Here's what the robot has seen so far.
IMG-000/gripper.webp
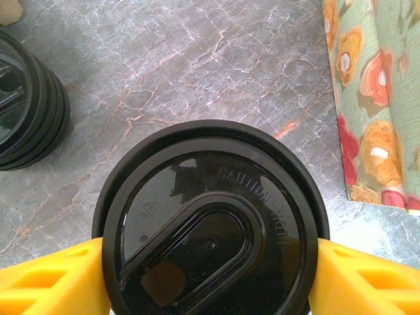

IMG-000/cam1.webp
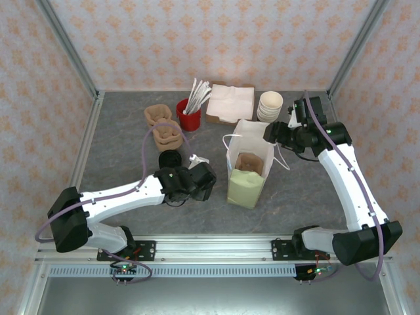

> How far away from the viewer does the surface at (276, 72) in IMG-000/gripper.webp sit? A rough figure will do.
21 centimetres.
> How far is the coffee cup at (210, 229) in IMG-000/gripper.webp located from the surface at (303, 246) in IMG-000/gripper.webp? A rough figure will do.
3 centimetres.
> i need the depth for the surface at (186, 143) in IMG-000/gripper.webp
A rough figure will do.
9 centimetres.
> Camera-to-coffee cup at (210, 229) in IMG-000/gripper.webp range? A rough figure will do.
9 centimetres.
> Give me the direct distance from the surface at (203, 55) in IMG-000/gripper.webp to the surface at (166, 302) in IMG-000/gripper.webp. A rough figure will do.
19 centimetres.
